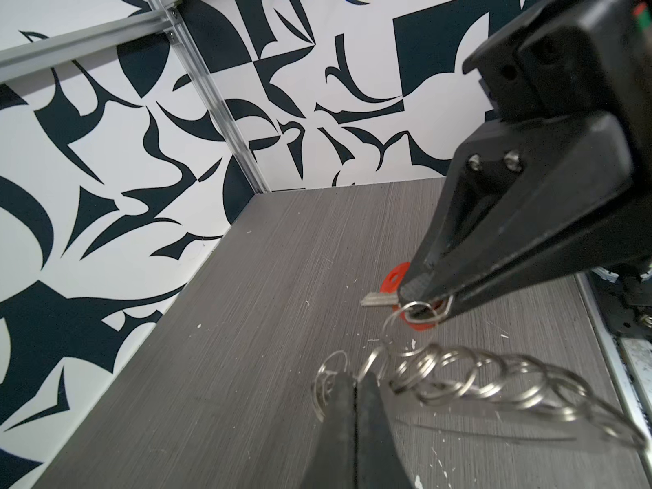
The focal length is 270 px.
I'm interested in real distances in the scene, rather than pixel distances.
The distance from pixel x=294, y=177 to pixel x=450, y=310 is thirty inches.
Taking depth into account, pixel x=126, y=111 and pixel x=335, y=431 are twenty-seven inches apart.
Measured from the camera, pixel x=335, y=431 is three inches away.
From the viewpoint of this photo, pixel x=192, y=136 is twenty-seven inches away.
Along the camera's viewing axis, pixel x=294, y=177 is thirty-two inches out.
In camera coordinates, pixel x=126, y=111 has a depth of twenty-two inches.
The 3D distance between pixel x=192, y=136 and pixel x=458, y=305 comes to thirty inches.
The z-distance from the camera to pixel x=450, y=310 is four inches.
